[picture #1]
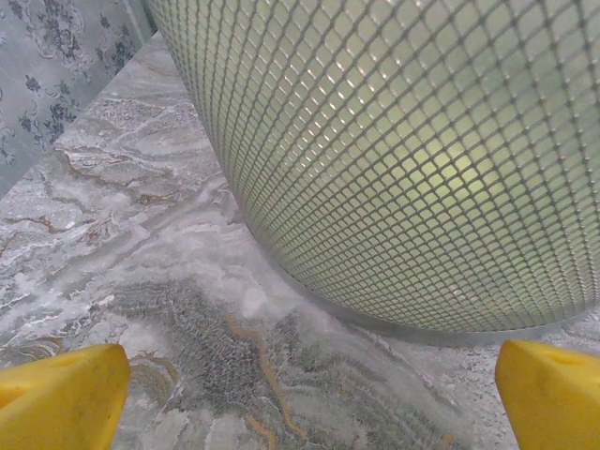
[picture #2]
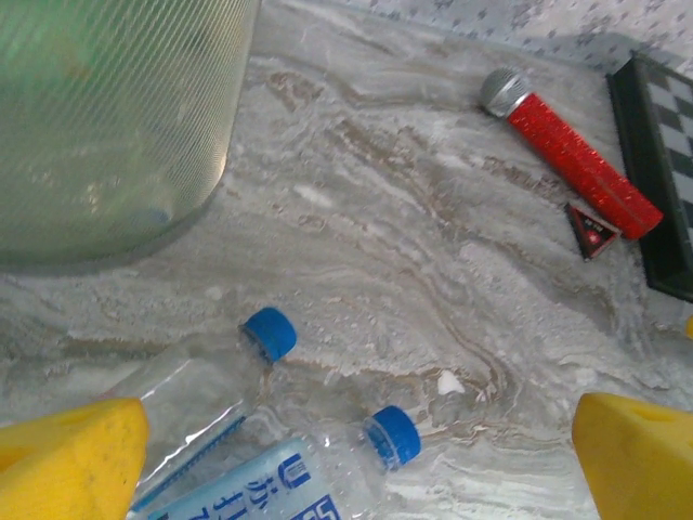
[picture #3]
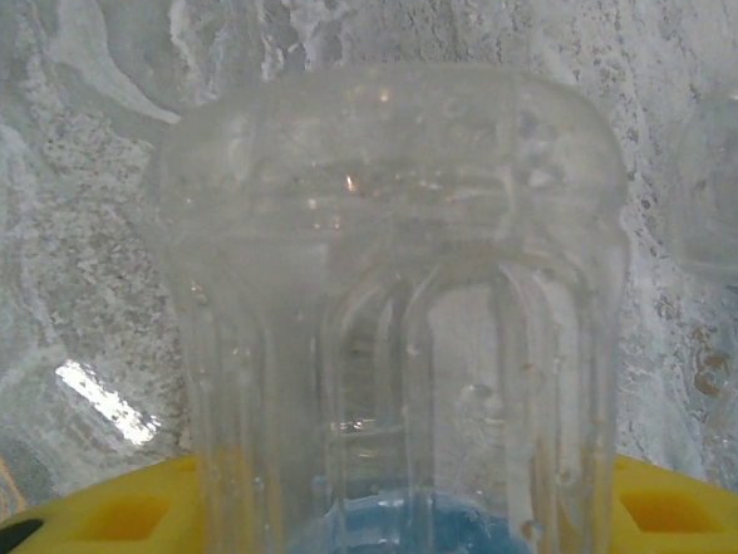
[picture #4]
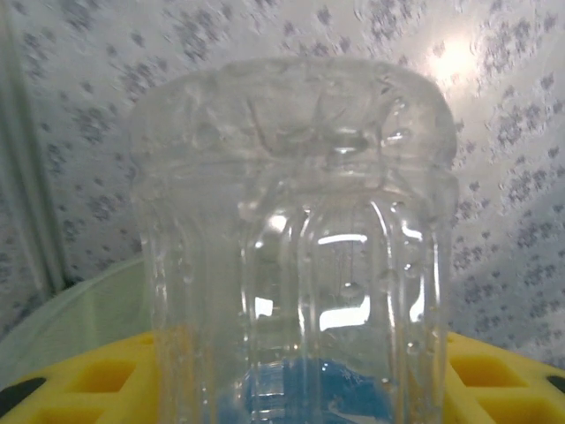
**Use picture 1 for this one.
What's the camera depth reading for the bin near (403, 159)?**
7.8 cm

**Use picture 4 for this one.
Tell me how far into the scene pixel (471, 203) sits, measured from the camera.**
43.6 cm

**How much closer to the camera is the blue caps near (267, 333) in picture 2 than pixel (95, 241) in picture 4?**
28.6 cm

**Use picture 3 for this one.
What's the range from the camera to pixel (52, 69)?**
10.1 cm

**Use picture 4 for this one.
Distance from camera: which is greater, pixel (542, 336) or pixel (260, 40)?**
pixel (542, 336)

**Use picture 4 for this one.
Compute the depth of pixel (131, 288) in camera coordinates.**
29.4 cm

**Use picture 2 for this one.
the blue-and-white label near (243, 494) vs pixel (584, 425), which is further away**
the blue-and-white label near (243, 494)

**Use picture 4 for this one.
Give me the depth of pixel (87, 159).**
43.7 cm

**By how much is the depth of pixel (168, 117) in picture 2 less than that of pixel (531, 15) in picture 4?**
12.5 cm

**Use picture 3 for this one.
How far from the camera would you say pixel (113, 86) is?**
10.2 cm

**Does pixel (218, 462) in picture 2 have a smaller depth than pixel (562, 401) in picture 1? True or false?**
false

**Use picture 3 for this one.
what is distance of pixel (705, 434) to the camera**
12.6 cm

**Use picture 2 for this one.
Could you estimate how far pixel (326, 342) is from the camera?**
29.5 cm

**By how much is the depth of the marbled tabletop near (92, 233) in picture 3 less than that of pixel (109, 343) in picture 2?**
14.9 cm

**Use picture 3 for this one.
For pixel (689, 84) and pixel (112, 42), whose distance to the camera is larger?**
pixel (689, 84)

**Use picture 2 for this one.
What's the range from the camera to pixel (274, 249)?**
31.4 cm

